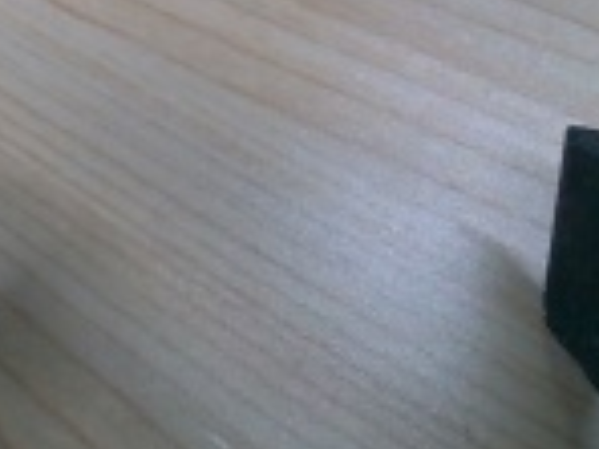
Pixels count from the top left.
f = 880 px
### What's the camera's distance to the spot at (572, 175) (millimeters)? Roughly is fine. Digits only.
90

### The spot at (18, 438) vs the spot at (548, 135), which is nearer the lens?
spot at (18, 438)

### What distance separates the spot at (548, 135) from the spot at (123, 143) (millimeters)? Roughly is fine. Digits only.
57

